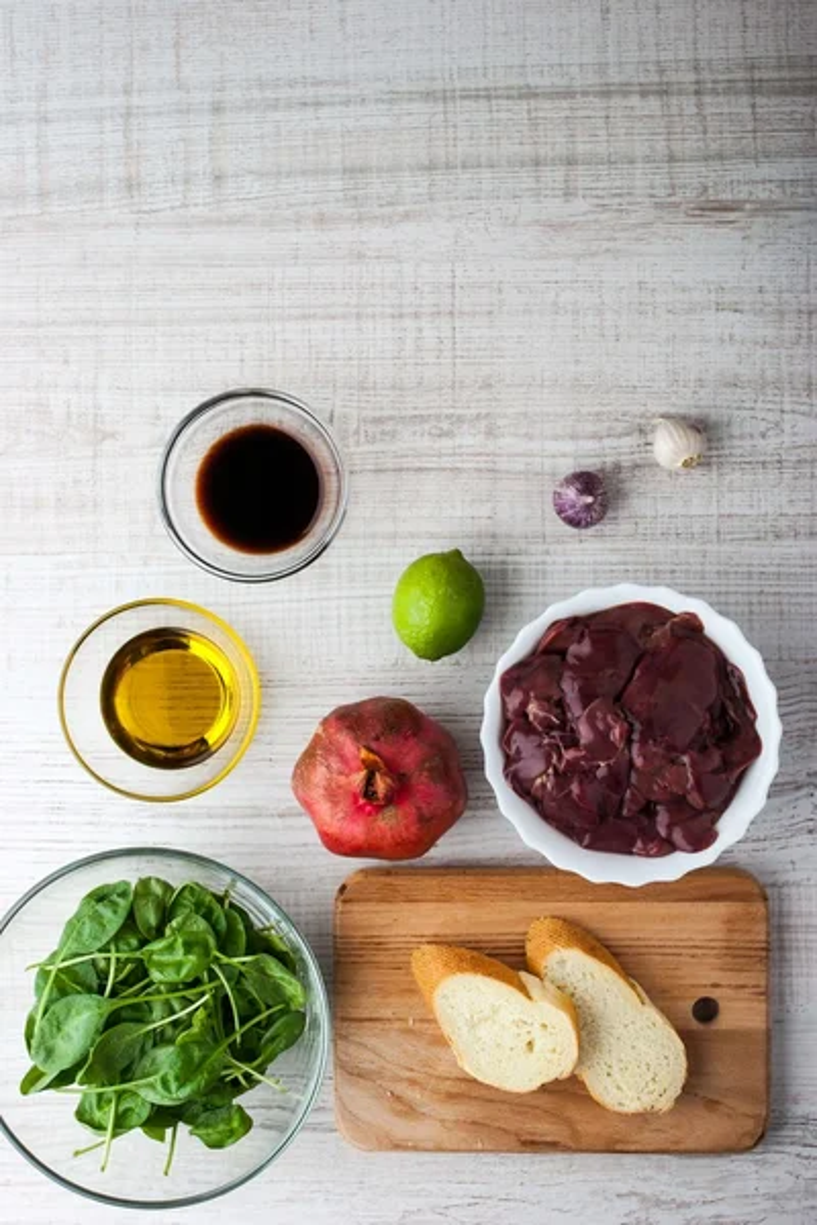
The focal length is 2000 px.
I want to know how far the red pomegranate at (380, 780) is from the camera. In centimetres, please. Roughly is fine. Just the number.
99

Estimate depth: the glass bowl of olive oil at (160, 699). In centimetres, please. Roughly is fine. Just the number.
105

Could you estimate how far the white ceramic bowl at (742, 797) is from the camera in centimetres? Roughly is fine. Just the number.
98

In this photo, does the glass bowl of dark sauce at (252, 486) lie less than 300 centimeters from the point the shot was taken from?
Yes.

Tell me the distance between the bread slice at (609, 1021) and the glass bowl of dark sauce at (252, 486). In centimetres, please. Roughly is fine. Just the number.
33

